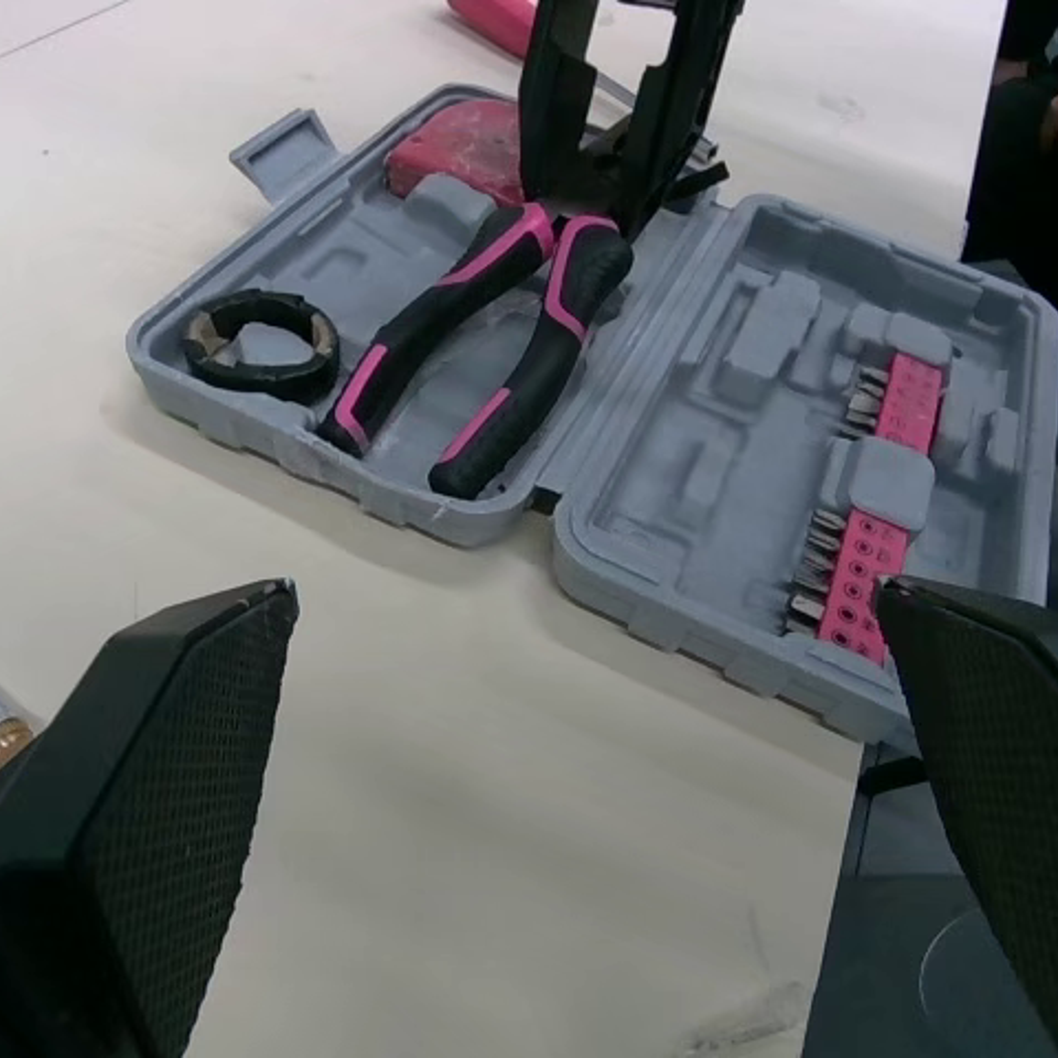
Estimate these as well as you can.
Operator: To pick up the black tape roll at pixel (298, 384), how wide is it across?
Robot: 4.5 cm
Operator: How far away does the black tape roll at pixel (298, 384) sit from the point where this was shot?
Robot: 24.0 cm
